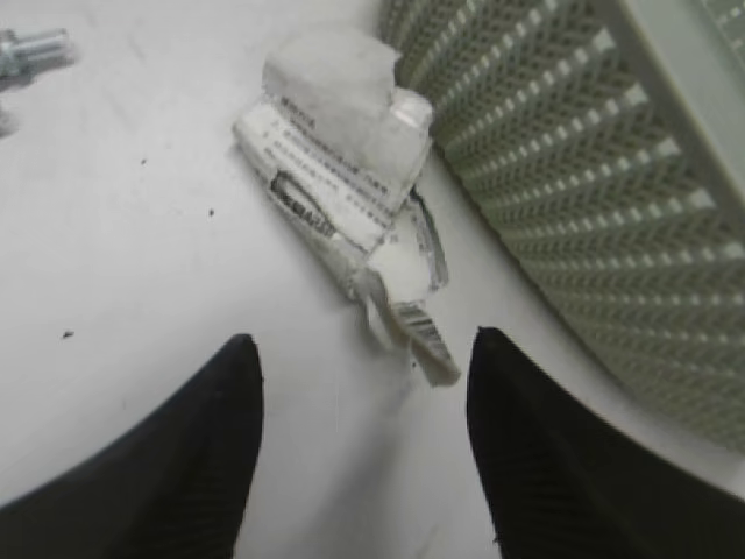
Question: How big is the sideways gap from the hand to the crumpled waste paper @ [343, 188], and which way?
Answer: Left: 6 mm

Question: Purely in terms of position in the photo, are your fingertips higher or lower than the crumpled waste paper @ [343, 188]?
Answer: Lower

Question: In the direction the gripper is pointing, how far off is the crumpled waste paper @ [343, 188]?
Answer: ~43 mm

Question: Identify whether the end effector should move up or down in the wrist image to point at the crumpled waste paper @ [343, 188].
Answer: Up

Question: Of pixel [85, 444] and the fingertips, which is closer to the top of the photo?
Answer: The fingertips

